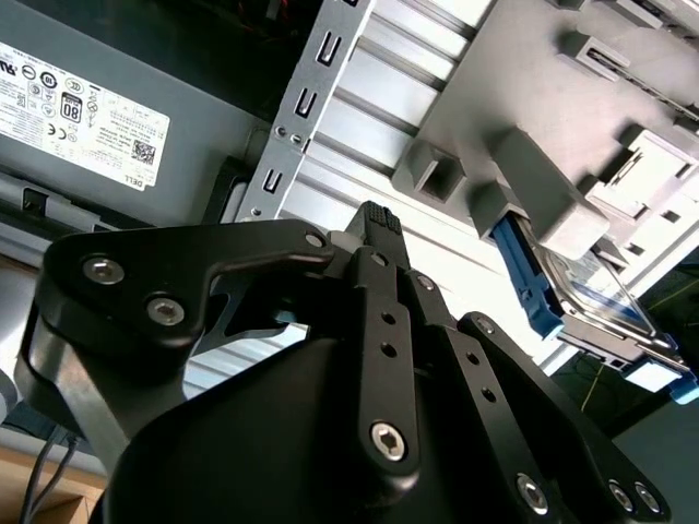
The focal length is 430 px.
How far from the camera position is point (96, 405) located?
0.219ft

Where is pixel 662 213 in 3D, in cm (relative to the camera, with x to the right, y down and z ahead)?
(28.1, -4.2, 38.2)

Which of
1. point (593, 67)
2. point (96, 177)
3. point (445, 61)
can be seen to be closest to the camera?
point (96, 177)

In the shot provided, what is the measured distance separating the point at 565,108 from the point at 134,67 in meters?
0.30

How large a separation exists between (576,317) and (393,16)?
9.26 inches

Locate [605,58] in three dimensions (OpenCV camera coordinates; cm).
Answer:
(17.2, -13.5, 28.6)

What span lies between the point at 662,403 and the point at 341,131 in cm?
188.5

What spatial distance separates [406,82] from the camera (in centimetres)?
32.8

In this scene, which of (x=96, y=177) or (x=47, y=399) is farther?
(x=96, y=177)

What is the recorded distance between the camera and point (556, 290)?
26.2 cm

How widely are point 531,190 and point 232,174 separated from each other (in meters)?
0.19

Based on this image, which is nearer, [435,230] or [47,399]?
[47,399]

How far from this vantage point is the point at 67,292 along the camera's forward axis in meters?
0.07

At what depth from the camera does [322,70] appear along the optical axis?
0.539 feet

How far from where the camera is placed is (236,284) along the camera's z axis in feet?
0.32

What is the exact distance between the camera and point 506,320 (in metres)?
0.45

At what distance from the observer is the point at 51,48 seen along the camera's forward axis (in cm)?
17.9

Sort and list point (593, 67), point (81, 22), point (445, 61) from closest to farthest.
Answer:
point (81, 22), point (593, 67), point (445, 61)

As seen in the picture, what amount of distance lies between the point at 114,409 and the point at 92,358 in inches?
0.42

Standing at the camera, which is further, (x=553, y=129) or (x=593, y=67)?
(x=553, y=129)

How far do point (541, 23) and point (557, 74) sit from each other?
0.04 m

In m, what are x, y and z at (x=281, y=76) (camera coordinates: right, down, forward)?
(-0.040, -0.109, 0.255)

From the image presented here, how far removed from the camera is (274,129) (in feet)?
0.58
